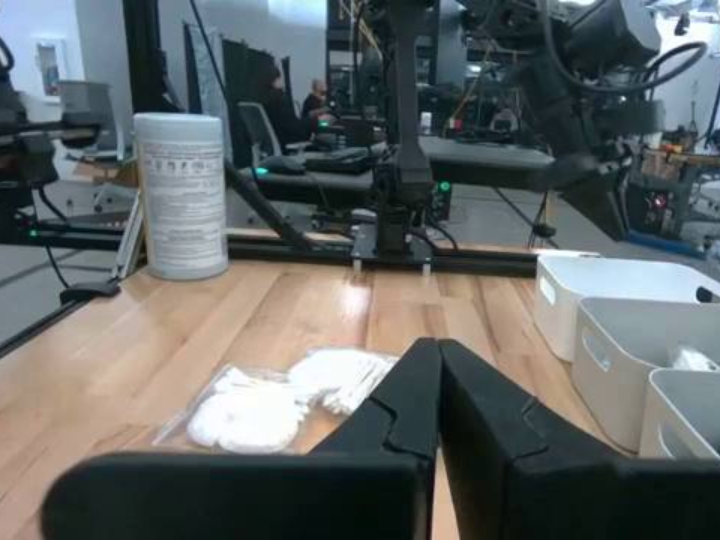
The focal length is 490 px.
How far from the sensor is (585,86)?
46.8 centimetres

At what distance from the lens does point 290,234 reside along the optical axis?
2.443 feet

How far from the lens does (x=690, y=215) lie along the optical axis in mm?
3625

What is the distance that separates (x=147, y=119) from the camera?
1.992 ft

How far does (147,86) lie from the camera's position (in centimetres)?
69.3

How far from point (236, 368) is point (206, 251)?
0.883 ft

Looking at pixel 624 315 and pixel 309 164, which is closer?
pixel 624 315

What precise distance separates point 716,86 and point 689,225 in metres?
1.262

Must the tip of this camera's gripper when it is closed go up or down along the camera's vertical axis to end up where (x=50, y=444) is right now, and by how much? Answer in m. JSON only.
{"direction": "down", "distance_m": 0.103}

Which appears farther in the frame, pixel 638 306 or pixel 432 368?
pixel 638 306

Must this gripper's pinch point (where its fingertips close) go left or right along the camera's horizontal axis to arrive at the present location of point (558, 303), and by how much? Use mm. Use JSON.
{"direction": "right", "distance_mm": 186}

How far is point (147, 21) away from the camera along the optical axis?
67.0cm

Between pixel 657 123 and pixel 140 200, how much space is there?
0.637 meters

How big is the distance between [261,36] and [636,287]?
4151mm

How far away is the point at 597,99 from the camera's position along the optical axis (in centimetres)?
46.6

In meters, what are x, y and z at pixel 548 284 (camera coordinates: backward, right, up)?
(-0.514, 0.207, -0.016)

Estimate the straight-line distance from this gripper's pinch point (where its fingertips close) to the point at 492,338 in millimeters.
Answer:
440

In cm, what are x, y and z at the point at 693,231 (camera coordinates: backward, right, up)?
(-368.7, 270.8, 31.1)

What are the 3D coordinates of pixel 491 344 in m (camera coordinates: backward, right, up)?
(-0.513, 0.143, -0.081)

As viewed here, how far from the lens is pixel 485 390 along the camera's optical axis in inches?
2.95

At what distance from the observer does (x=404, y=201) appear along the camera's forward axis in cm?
71.7

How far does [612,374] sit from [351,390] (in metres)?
0.214

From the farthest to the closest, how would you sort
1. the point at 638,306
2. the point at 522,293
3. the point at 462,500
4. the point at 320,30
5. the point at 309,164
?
the point at 320,30 → the point at 309,164 → the point at 522,293 → the point at 638,306 → the point at 462,500

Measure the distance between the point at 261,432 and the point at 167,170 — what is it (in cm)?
40.3

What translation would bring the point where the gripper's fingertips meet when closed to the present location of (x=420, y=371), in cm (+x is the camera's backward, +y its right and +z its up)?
(2.4, -0.8, 0.1)

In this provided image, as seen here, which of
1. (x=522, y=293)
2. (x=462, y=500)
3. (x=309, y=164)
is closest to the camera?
(x=462, y=500)
